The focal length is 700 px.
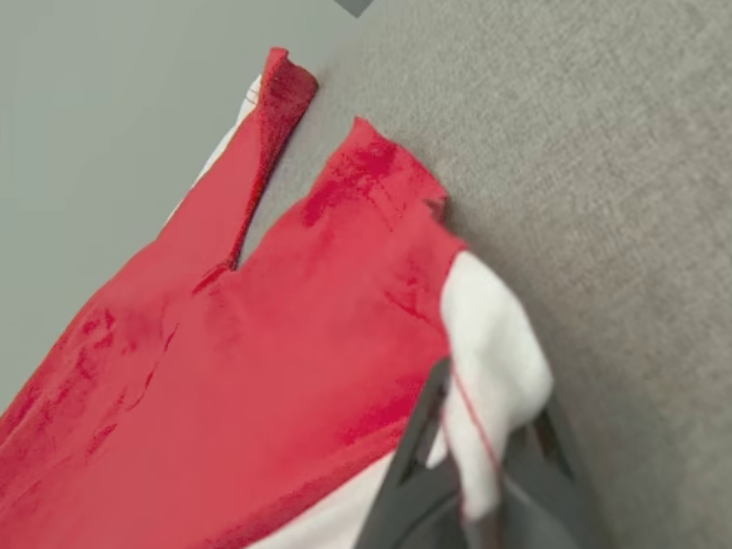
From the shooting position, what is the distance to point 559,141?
0.466 feet

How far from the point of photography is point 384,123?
0.720 ft

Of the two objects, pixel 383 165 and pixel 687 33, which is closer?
pixel 687 33

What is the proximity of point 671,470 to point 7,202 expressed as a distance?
821 millimetres

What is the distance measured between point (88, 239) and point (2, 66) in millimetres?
217

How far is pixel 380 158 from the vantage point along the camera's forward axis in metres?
0.19

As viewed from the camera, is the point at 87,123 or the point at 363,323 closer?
the point at 363,323

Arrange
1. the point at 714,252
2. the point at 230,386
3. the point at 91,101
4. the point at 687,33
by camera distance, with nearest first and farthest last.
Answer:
the point at 714,252 → the point at 687,33 → the point at 230,386 → the point at 91,101

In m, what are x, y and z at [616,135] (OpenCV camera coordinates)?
(0.047, -0.026, 0.129)

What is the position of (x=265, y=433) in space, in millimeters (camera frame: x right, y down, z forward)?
(-22, 36, 168)

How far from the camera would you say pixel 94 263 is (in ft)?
2.83

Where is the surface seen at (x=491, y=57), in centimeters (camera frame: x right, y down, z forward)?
(3.3, -5.7, 18.2)

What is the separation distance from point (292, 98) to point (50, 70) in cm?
47.3

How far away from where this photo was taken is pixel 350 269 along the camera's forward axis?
0.608 feet

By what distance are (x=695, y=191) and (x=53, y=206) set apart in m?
0.80

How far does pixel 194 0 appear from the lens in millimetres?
646

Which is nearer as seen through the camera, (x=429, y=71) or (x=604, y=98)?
(x=604, y=98)

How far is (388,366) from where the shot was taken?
0.14 m

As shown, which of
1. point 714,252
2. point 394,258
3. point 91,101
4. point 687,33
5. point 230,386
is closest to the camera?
point 714,252

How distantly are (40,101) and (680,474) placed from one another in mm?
738

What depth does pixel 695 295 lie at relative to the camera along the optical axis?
0.10 meters

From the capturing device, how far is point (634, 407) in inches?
3.95
